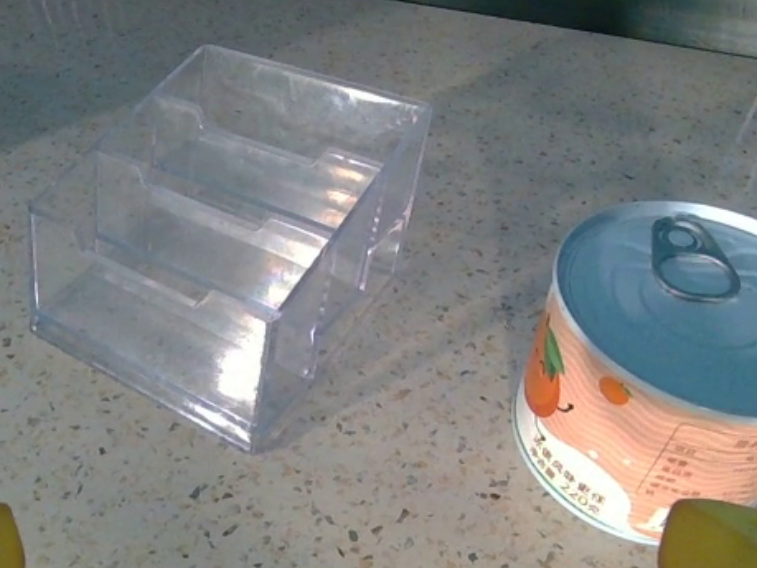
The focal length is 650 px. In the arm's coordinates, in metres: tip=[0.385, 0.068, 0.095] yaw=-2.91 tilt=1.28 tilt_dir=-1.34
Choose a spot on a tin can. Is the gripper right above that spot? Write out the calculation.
Tin can: at (691, 370)
Spot straight below the gripper: below the image
Gap right in the image ~ 0.080 m
Gap up in the image ~ 0.050 m
Image right, in the arm's axes = (cos(yaw), sin(yaw)) = (cos(-2.91), sin(-2.91)) = (-0.973, -0.230)
Image up, in the arm's axes = (-sin(yaw), cos(yaw)) = (0.230, -0.973)
Move = gap right * image right + gap up * image up = 0.080 * (-0.973, -0.230) + 0.050 * (0.230, -0.973) = (-0.066, -0.067) m
New position = tip + move = (0.385, 0.068) + (-0.066, -0.067) = (0.319, 0.001) m
Length of the move = sqrt((-0.066)**2 + (-0.067)**2) = 0.094 m
Lined up (within 0.02 m)? 0.094 >= 0.02, so no
